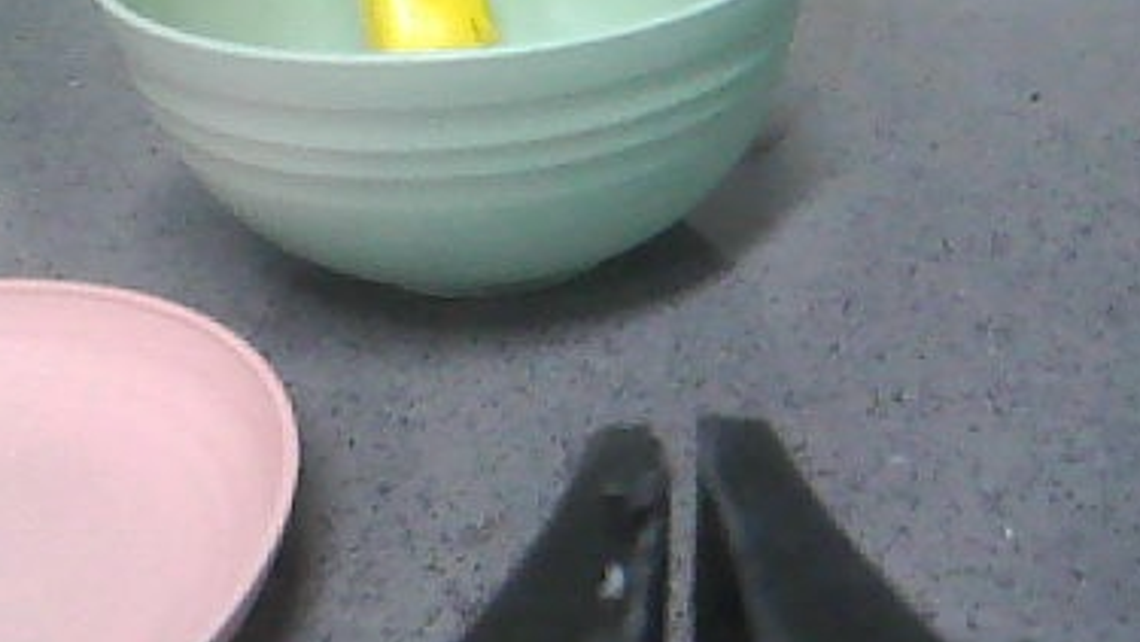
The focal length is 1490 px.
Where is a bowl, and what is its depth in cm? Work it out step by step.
Position in the image: (527, 159)
Edges: (146, 103), (792, 28)
Apparent span = sqrt((792 - 146)**2 + (103 - 28)**2) = 650 px
True span ~ 16.1 cm
Depth = focal length * true span / apparent span = 1490 * 16.1 / 650 = 36.9 cm
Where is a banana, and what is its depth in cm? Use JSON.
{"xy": [424, 1], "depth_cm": 45.4}
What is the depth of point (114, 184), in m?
0.480
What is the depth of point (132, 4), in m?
0.404
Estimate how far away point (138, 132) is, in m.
0.513
